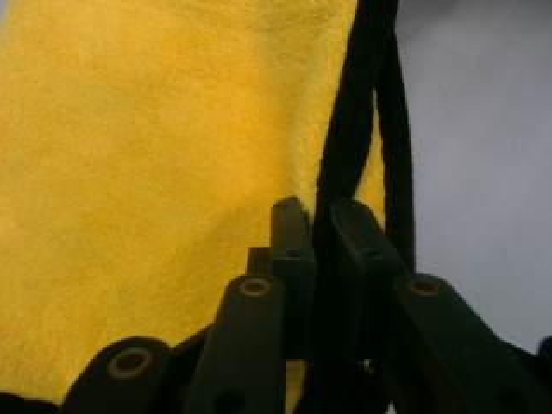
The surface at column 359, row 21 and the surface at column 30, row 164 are 0.109 m apart.
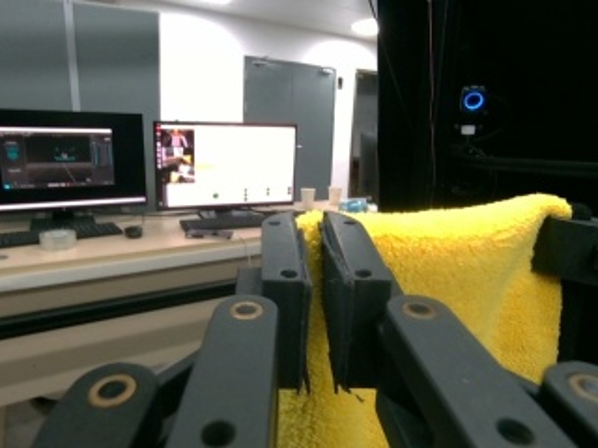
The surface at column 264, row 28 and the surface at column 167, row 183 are 3.682 m apart.
